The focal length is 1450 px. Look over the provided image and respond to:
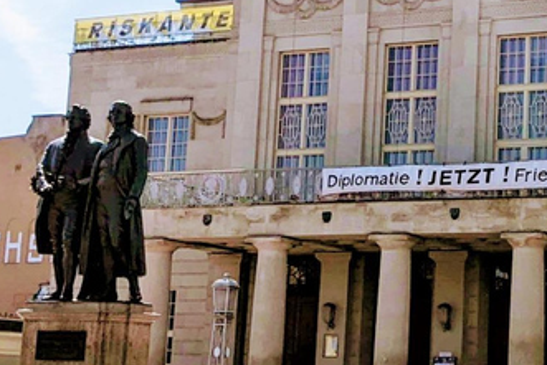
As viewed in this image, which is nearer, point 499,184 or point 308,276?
point 499,184

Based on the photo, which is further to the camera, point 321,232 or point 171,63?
point 171,63

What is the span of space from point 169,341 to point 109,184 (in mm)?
20698

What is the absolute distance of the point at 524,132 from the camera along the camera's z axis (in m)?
35.2

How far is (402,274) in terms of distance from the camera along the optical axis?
1280 inches

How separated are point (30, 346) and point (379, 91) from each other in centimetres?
1954

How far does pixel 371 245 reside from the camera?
3510 cm

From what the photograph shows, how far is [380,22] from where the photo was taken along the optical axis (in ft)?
123

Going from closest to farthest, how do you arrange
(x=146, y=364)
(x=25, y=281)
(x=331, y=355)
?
(x=146, y=364) → (x=331, y=355) → (x=25, y=281)

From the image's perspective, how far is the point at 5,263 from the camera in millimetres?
54663

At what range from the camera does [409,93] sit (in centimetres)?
3701

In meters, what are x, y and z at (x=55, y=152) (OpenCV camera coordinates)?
(-3.01, -0.42, 20.20)

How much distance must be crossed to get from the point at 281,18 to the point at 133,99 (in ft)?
17.5

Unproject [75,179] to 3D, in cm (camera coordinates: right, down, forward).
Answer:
(-270, -5, 1995)

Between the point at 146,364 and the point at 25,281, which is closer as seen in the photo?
the point at 146,364

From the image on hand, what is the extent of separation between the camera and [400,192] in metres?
32.9

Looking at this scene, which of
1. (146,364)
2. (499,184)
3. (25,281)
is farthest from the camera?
(25,281)

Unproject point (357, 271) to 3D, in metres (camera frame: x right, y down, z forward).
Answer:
(2.16, 2.28, 37.12)

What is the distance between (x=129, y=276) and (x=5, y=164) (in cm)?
3690

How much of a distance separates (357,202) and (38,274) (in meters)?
22.8

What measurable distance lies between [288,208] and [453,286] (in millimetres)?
4750

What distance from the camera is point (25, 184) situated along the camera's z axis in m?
55.5

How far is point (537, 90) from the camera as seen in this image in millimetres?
35236
